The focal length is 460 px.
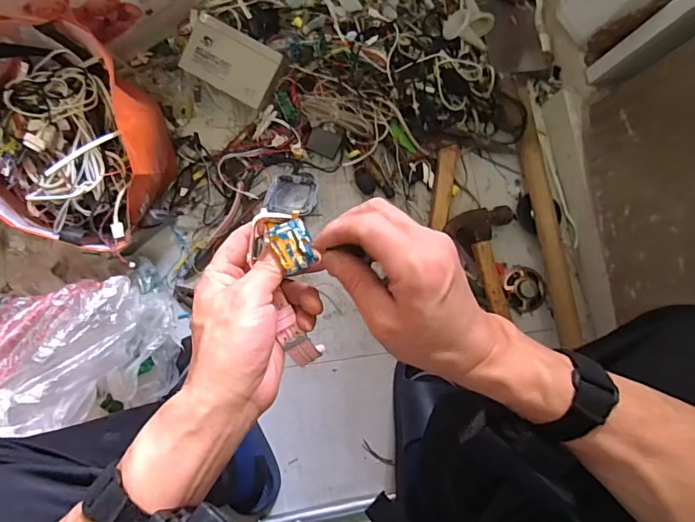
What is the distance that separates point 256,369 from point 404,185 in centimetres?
54.7

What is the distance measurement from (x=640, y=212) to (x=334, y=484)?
0.58 meters

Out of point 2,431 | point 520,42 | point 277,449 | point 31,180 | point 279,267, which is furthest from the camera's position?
point 520,42

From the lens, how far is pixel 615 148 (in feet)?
2.17

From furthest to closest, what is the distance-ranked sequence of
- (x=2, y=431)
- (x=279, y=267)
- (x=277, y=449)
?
1. (x=277, y=449)
2. (x=2, y=431)
3. (x=279, y=267)

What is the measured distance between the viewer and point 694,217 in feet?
1.75

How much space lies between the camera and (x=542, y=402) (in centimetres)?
30.4

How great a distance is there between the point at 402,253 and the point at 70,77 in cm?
58.8

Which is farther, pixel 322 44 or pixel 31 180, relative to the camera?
pixel 322 44

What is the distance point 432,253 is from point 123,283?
42.1 centimetres

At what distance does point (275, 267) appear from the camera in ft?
1.07

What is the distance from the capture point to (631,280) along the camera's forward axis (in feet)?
2.13

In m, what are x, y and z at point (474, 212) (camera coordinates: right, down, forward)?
(0.197, -0.079, 0.744)

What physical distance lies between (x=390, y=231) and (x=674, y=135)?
1.529 ft

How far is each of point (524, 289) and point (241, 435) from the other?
0.60m

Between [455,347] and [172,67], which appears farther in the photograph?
[172,67]

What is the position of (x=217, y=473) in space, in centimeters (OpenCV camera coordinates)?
(-8.6, 13.8, 29.7)

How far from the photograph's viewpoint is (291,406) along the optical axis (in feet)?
2.43

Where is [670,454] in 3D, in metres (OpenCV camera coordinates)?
(0.190, 0.114, 0.301)

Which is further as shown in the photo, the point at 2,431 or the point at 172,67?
the point at 172,67

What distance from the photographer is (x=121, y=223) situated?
541 millimetres

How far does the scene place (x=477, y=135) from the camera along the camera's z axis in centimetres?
77.7

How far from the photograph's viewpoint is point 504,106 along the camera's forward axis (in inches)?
29.80
